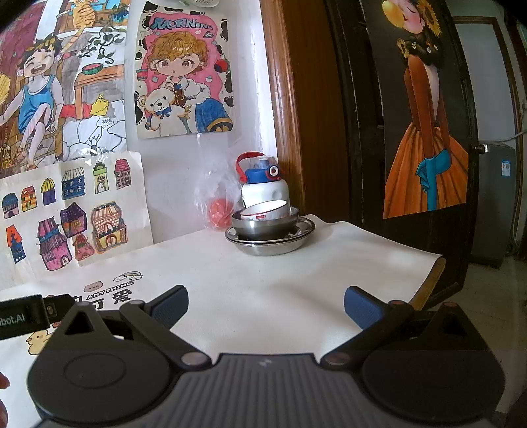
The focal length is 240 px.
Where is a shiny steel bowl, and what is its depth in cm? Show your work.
Location: (247, 229)
Endpoints: (232, 226), (296, 222)
Size in pixels = √((296 − 232)² + (226 − 222)²) = 64 px
Real size ≈ 11.1 cm
Distance from the camera = focal length × real size ÷ size in pixels = 240 × 11.1 ÷ 64 = 41.6 cm
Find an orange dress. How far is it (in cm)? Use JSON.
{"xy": [423, 140], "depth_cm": 74.3}
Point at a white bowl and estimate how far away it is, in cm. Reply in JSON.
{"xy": [279, 211], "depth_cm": 41.6}
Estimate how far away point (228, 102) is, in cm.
57.8
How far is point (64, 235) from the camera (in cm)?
38.4
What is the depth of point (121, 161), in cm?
44.4
